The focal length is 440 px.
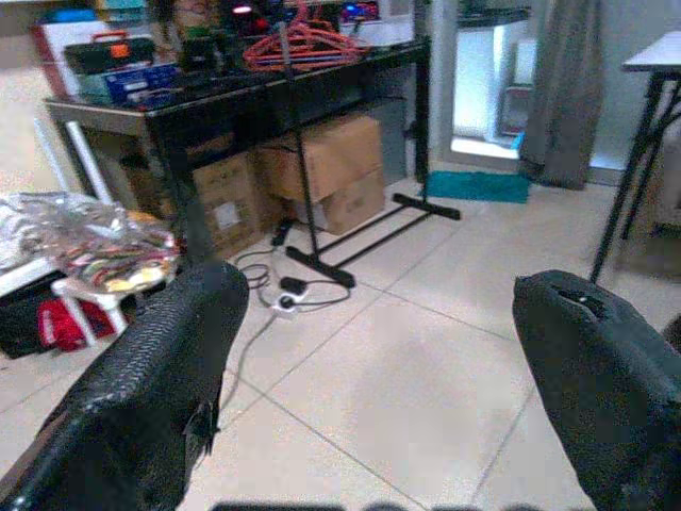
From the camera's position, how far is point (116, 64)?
1.344 meters

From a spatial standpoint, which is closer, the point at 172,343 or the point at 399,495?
the point at 172,343

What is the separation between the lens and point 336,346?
1.247 m

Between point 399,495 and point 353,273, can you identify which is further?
point 353,273

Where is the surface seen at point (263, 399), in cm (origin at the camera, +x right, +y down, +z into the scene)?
(-21.1, 37.0, 111.0)

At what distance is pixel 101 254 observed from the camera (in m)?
1.119

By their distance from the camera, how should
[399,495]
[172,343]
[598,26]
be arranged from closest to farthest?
[172,343] < [399,495] < [598,26]

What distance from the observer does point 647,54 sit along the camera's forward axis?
1014 millimetres

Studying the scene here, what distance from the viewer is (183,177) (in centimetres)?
117.4

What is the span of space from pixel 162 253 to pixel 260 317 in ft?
1.184

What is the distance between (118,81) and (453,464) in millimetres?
1379

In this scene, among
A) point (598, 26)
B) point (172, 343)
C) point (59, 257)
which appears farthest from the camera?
point (598, 26)

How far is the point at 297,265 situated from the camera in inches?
63.43

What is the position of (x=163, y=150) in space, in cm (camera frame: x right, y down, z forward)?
(-46.8, -26.9, 110.8)

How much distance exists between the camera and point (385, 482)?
35.78 inches

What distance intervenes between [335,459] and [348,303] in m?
0.531

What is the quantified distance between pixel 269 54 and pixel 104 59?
1.701ft

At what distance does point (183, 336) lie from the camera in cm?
7.0

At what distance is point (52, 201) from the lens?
1.183 metres

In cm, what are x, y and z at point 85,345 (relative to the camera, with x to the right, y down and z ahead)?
(-80.7, 27.9, 133.7)

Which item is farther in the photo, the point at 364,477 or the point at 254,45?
the point at 254,45

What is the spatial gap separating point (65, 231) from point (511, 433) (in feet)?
3.955

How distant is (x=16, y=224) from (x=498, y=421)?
1429 millimetres
